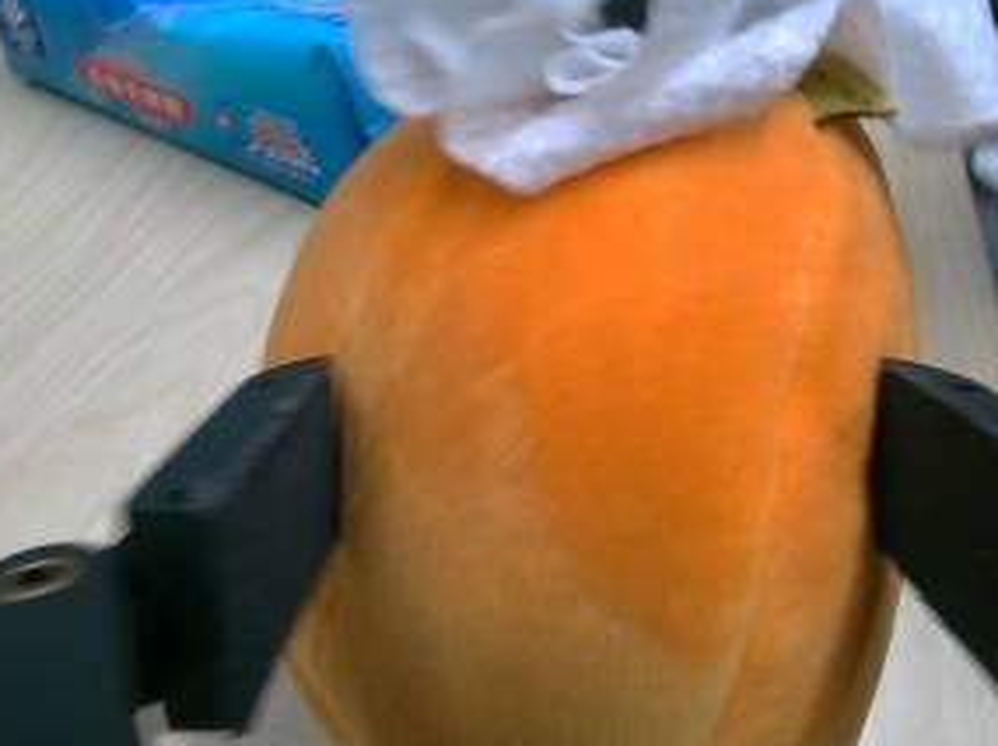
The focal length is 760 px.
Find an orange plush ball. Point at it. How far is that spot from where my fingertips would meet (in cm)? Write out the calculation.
Where the fingertips would meet: at (600, 404), depth: about 11.4 cm
Orange plush ball: at (604, 600), depth: about 7.4 cm
Forward = object depth - fingertip depth = 7.4 - 11.4 = -4.0 cm
Right of the fingertips: about -0.3 cm
Down from the fingertips: about 1.7 cm
Distance = sqrt(forward^2 + right^2 + down^2) = sqrt((-4.0)^2 + (-0.3)^2 + 1.7^2) = 4.4 cm
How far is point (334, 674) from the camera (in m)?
0.09
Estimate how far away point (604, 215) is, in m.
0.08
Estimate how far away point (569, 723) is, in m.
0.07
